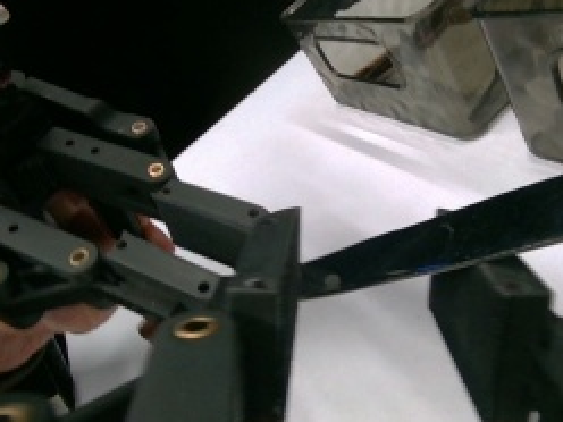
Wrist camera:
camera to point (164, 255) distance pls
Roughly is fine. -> ~13 centimetres
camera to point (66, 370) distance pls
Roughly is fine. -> ~34 centimetres
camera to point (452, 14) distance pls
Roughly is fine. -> ~22 centimetres
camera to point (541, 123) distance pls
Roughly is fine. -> ~20 centimetres
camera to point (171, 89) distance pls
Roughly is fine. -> ~107 centimetres
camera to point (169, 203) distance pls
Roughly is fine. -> ~14 centimetres
